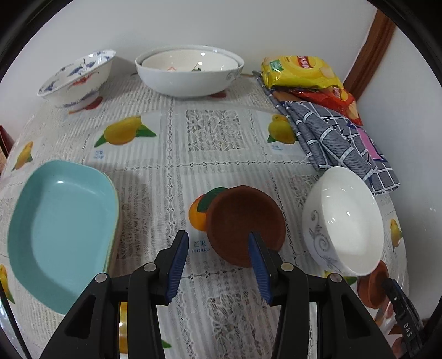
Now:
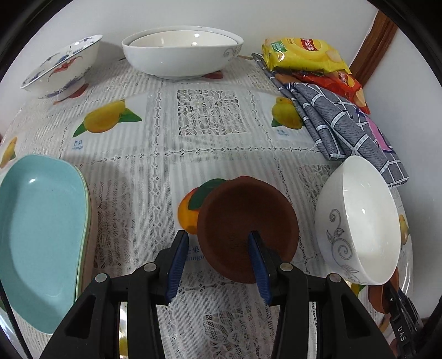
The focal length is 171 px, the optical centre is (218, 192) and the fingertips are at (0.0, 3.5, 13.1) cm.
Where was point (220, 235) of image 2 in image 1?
[223, 231]
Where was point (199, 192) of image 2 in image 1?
[205, 198]
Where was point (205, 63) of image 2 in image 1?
[210, 85]
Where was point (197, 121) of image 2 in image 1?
[203, 138]
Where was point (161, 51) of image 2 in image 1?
[170, 75]
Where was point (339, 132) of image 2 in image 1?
[327, 146]
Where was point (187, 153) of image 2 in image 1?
[195, 165]
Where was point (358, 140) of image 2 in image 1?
[343, 152]
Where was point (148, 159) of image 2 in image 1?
[163, 170]
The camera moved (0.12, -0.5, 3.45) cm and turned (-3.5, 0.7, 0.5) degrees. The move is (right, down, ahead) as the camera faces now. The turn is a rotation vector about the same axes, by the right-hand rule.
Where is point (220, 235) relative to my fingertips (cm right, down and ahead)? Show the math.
Match in image 1: (223, 231)
Lens distortion: small
Corrected for the turn = (223, 231) rotated by (3.5, -0.7, -0.5) degrees = (221, 220)
Disparity in y = 220 − 235 = -15 px
Pixels from centre = 220 − 192 = 28 px
Depth = (focal length × move down − pixels from centre × move ahead) / disparity = (171 × (-0.5) − 28 × 3.45) / (-15) = (-85.5 − 96.6) / (-15) = -182.1 / (-15) = 12.1 cm
Right of the camera = (x − centre x) × depth / focal length = (220 − 218) × 12.1 / 171 = 0.1 cm
Down from the camera = (y − centre y) × depth / focal length = (235 − 192) × 12.1 / 171 = 3.0 cm
Offset = (right, down, depth) − fingertips = (0.1, 3.0, 12.1) − (0.0, 3.5, 13.1) = (0.1, -0.5, -1.0) cm
Between the fingers? yes
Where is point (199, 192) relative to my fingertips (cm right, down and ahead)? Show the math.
Match in image 1: (205, 198)
Lens distortion: small
Corrected for the turn = (205, 198) rotated by (3.5, -0.7, -0.5) degrees = (203, 188)
Disparity in x = 203 − 199 = 4 px, too small to triangulate
Depth ≈ 14.3 cm
Right of the camera = (x − centre x) × depth / focal length = (199 − 218) × 14.3 / 171 = -1.6 cm
Down from the camera = (y − centre y) × depth / focal length = (192 − 192) × 14.3 / 171 = 0.0 cm
Offset = (right, down, depth) − fingertips = (-1.6, 0.0, 14.3) − (0.0, 3.5, 13.1) = (-1.6, -3.5, 1.2) cm
Between the fingers? no
